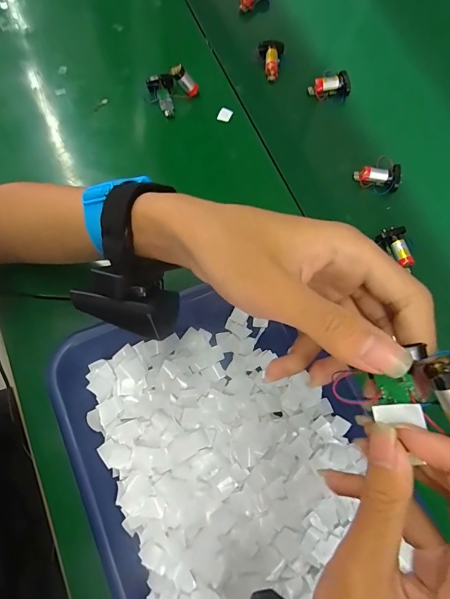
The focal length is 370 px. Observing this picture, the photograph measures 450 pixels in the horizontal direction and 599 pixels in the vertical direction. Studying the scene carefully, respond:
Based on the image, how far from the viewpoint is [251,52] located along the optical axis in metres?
0.512

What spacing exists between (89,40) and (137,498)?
1.776ft

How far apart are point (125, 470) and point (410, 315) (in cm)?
26.4

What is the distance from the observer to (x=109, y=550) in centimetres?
29.4

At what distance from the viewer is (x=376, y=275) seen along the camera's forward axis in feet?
0.573

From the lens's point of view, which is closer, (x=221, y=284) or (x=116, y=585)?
(x=221, y=284)

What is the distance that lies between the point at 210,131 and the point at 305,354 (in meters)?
0.355

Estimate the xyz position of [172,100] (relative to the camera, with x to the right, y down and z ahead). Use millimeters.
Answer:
(-65, -247, 465)

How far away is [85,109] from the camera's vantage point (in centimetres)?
45.5

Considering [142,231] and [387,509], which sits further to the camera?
[142,231]

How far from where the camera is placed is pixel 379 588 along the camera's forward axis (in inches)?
5.82

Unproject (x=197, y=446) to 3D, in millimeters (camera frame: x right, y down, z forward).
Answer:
(-25, 130, 330)

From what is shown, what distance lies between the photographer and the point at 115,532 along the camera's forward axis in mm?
300

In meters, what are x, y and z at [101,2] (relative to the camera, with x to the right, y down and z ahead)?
(-0.168, -0.403, 0.508)

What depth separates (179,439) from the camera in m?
0.331

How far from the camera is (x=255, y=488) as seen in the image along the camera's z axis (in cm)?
32.3

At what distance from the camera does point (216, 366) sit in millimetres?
361

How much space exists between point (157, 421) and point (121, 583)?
4.71 inches

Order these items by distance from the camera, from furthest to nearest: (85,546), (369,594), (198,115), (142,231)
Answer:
(198,115) → (85,546) → (142,231) → (369,594)

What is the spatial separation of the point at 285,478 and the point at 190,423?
0.311 feet

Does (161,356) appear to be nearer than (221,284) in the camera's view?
No

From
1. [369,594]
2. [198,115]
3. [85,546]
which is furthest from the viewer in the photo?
[198,115]

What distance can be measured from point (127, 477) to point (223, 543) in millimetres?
96
